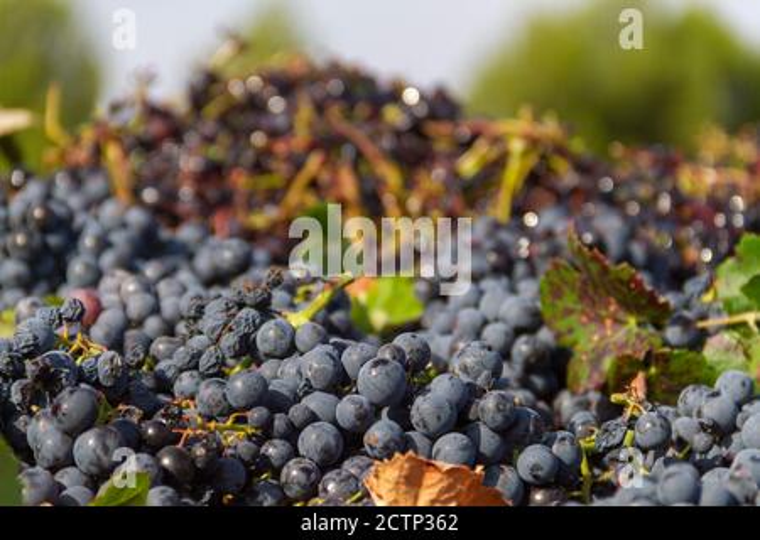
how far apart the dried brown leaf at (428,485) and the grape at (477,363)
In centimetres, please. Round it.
6 cm
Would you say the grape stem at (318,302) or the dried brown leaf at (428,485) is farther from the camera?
The grape stem
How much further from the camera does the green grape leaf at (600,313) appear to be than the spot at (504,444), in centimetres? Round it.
11 cm
